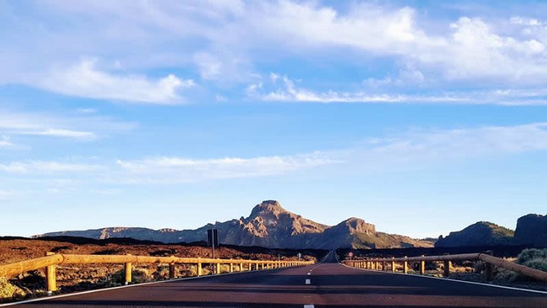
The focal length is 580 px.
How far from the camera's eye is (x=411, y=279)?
18734 millimetres

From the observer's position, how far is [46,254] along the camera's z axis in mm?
12891

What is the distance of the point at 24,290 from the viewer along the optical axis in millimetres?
14906

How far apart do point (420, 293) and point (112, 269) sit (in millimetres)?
19670

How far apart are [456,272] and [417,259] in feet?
10.3

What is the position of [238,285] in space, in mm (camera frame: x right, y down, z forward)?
(-945, 3585, 15781)

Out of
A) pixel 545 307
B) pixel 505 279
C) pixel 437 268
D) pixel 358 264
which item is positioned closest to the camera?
pixel 545 307

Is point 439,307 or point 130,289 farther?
point 130,289

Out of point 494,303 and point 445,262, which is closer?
point 494,303

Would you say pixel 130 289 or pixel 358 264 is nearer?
pixel 130 289

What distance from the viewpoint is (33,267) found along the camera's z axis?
11.8m

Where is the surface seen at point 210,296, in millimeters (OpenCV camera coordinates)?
(-1262, 2875, 11625)

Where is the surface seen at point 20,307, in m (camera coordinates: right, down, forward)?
(-4.22, 2.56, 9.59)

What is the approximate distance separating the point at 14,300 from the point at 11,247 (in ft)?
114

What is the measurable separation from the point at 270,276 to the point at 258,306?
1261 cm

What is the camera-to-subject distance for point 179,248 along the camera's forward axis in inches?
2618

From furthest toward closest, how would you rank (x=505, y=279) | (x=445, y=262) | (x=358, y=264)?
(x=358, y=264) > (x=445, y=262) > (x=505, y=279)

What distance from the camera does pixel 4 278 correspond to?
1310 centimetres

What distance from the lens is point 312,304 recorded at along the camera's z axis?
32.6 ft

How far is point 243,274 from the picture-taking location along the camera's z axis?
84.3 feet

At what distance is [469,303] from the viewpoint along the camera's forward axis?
10047 mm

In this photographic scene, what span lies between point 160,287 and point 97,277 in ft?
31.7

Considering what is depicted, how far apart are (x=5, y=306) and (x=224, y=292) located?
4558 millimetres
